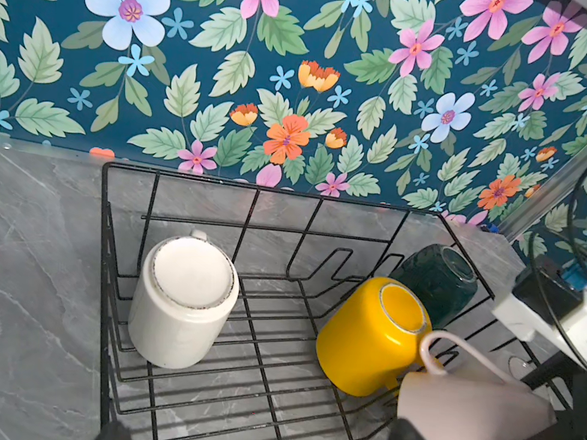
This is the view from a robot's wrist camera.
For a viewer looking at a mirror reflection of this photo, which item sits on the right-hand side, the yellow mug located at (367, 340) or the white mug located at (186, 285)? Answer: The white mug.
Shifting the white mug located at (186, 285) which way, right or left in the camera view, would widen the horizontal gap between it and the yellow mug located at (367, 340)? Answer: Left.
